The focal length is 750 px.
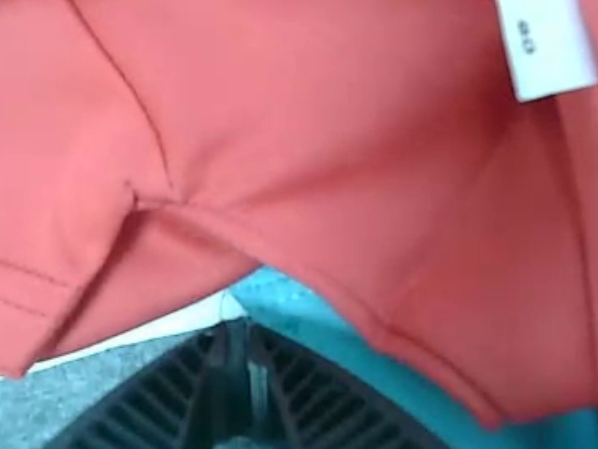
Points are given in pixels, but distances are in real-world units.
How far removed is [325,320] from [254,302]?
0.55 inches

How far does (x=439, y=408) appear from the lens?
0.132m

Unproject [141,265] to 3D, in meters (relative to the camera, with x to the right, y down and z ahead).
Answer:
(-0.027, 0.007, 0.129)

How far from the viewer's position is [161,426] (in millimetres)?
102

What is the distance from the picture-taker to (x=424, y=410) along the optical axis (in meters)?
0.133

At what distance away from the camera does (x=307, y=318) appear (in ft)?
0.454

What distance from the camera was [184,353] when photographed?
12.2cm

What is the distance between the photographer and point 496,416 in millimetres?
124

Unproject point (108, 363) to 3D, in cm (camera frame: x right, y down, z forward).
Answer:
(-3.9, 2.9, 15.4)

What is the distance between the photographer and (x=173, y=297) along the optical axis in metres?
0.132

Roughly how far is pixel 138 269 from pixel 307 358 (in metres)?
0.034

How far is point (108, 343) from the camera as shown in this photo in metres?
0.155

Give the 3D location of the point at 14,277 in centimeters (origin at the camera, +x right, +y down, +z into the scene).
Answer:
(-4.7, 0.9, 12.3)

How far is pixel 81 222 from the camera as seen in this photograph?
0.121 m
